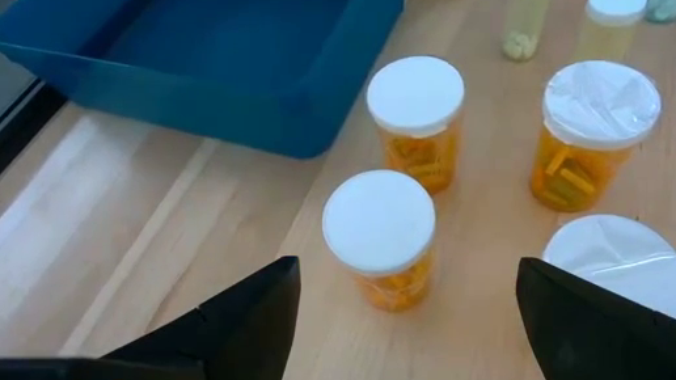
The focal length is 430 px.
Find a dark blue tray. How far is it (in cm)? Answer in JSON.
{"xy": [223, 54], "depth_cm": 34.3}
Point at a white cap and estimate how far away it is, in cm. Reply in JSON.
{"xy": [607, 249], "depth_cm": 14.5}
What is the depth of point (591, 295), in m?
0.08
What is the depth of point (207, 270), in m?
0.25
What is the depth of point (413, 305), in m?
0.22
